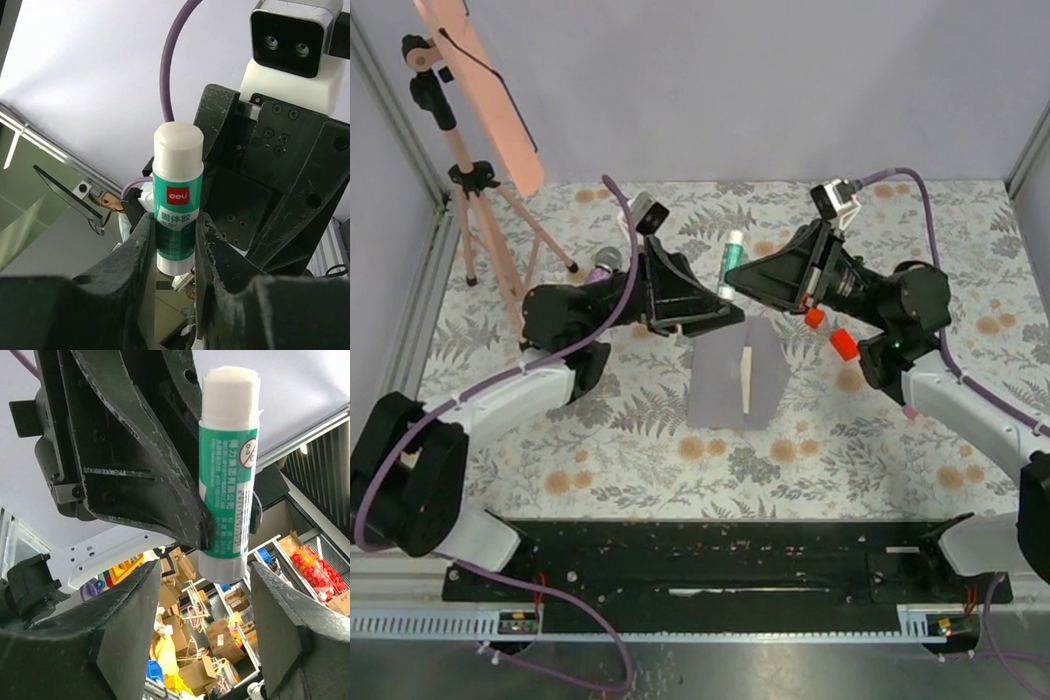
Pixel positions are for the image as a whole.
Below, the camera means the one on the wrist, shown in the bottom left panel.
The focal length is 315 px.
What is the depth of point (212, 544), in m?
0.118
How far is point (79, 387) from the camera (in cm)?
14.3
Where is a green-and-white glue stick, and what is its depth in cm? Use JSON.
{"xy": [228, 459], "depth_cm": 10.0}
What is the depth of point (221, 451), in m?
0.099
